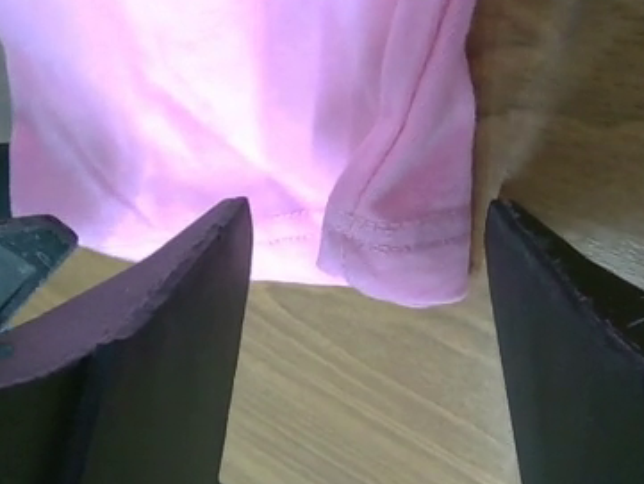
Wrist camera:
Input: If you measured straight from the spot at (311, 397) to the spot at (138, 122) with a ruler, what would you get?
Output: Roughly 10.6 cm
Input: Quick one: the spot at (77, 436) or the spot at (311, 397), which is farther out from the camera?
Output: The spot at (311, 397)
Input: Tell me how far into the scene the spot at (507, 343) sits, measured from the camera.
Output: Roughly 13.3 cm
